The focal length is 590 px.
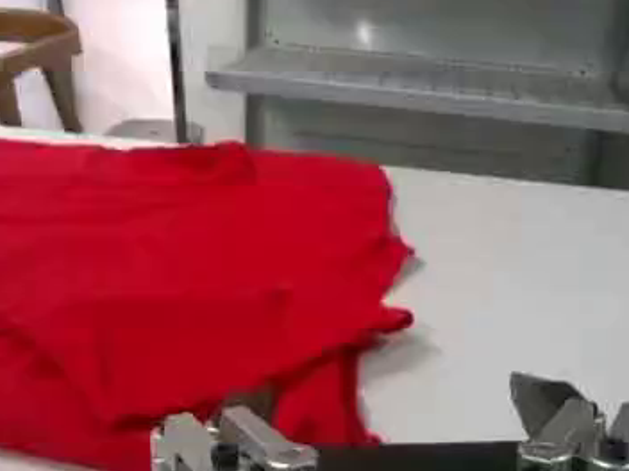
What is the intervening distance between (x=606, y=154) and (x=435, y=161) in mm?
436

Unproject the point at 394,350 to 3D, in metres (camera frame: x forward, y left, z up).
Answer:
(0.293, -0.040, -0.058)

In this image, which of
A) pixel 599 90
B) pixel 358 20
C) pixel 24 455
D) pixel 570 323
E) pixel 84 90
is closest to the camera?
pixel 24 455

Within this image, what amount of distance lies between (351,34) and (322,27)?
76mm

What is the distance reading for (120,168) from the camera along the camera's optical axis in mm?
523

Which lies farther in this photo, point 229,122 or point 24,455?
point 229,122

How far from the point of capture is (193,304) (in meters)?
0.317

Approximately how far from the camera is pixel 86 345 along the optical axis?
0.279 m

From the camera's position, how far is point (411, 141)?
1582mm

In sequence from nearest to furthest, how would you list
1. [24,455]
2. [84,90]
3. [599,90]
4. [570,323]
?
[24,455] → [570,323] → [599,90] → [84,90]

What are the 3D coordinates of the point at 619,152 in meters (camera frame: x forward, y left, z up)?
(1.297, -0.701, 0.193)

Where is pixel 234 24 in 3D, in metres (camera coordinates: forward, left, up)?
(1.440, 0.180, 0.492)

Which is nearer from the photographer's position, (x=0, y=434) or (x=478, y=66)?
(x=0, y=434)

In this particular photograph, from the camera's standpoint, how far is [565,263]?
1.263 ft

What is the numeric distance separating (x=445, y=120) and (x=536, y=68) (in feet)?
0.853

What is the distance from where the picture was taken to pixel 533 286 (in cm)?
35.5

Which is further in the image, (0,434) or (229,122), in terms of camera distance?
(229,122)

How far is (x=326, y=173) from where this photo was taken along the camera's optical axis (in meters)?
0.531

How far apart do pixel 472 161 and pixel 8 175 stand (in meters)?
1.261

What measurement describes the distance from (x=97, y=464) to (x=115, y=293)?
0.416 ft

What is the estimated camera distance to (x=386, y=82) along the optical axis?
4.095ft

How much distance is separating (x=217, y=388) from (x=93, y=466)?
0.058m

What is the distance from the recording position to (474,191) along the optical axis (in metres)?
0.506
